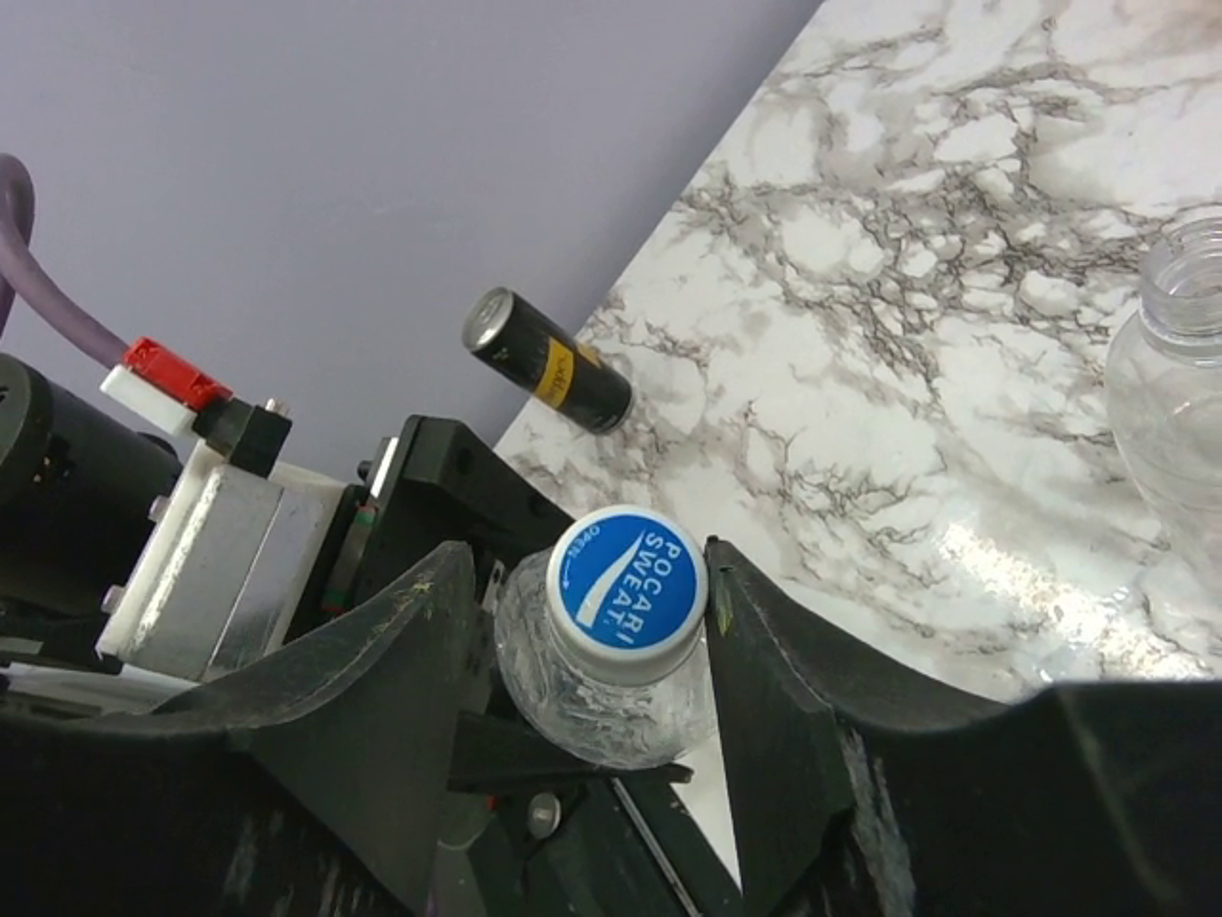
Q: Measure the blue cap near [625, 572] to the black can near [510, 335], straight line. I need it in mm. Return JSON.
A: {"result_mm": 429}
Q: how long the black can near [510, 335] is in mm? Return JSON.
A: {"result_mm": 153}
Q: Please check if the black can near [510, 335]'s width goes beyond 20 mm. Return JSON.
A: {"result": true}
